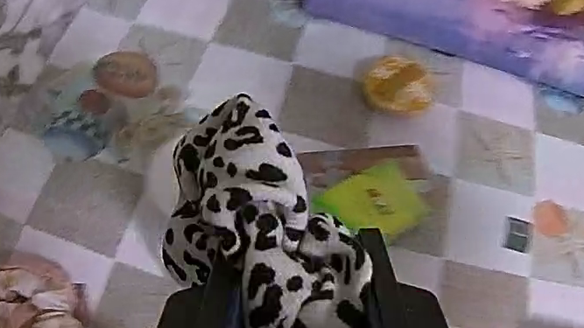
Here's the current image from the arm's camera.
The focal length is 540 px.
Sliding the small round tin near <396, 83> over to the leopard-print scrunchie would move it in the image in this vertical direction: down.
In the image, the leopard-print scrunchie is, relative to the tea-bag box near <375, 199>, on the left.
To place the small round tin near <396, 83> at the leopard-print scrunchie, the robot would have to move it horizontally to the left in the image.
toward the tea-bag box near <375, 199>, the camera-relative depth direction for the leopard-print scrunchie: farther
